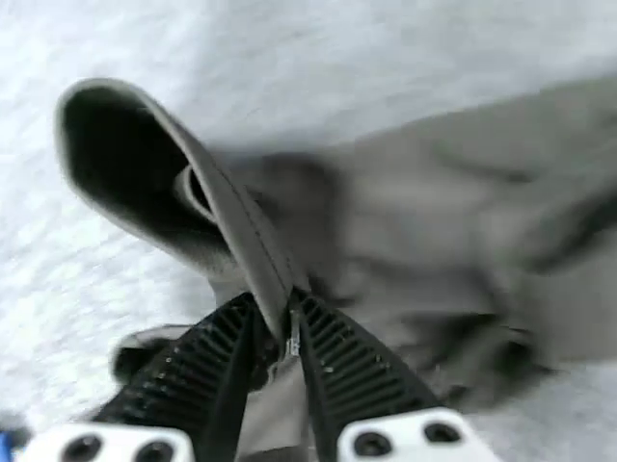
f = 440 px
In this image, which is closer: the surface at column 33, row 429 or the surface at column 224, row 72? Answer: The surface at column 224, row 72
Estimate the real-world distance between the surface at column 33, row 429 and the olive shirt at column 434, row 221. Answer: About 0.217 m
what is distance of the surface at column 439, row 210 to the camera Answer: About 0.173 m
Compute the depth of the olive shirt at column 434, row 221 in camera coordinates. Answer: About 0.175 m
